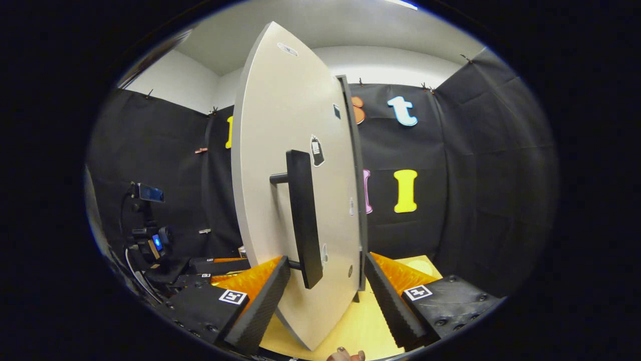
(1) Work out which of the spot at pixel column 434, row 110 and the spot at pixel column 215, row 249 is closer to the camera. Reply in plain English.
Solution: Of the spot at pixel column 434, row 110 and the spot at pixel column 215, row 249, the lower depth value goes to the spot at pixel column 434, row 110.
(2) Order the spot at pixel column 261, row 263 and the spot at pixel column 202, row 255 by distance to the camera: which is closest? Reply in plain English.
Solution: Looking at the spot at pixel column 261, row 263 and the spot at pixel column 202, row 255, the camera sits closer to the spot at pixel column 261, row 263.
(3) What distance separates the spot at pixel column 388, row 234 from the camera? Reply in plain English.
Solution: The spot at pixel column 388, row 234 appears at a camera distance of 91.4 centimeters.
